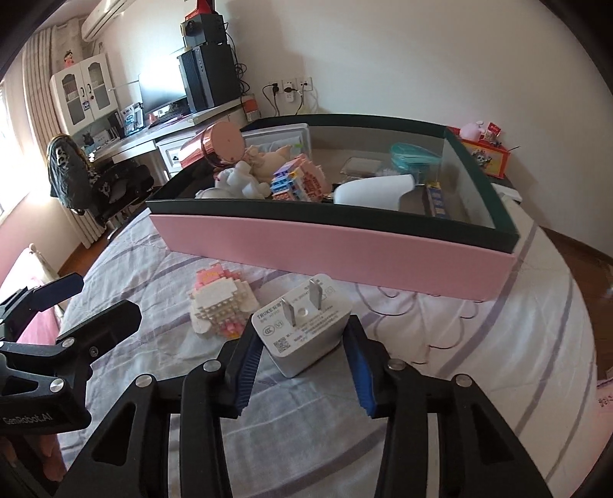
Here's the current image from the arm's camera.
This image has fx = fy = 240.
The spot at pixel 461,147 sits 18.7 centimetres from the camera.
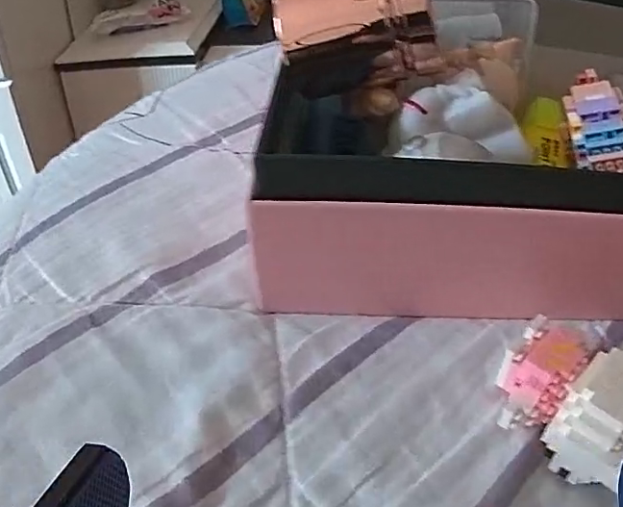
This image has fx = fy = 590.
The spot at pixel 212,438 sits 15.6 centimetres from the camera.
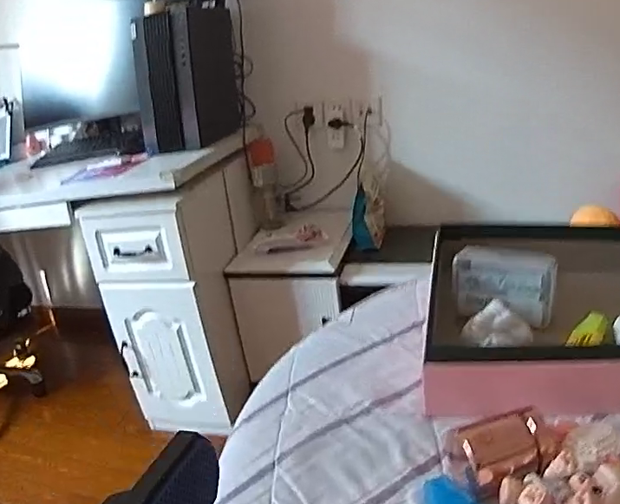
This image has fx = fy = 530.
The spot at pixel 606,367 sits 30.7 centimetres from the camera.
